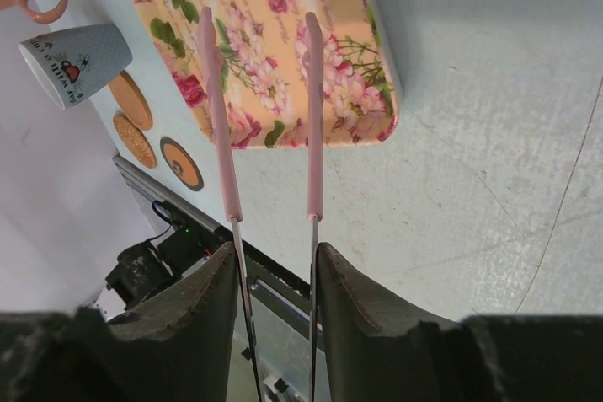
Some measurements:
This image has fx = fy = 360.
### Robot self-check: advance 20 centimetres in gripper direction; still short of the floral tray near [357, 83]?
no

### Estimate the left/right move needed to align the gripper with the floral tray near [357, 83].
1.7 inches right

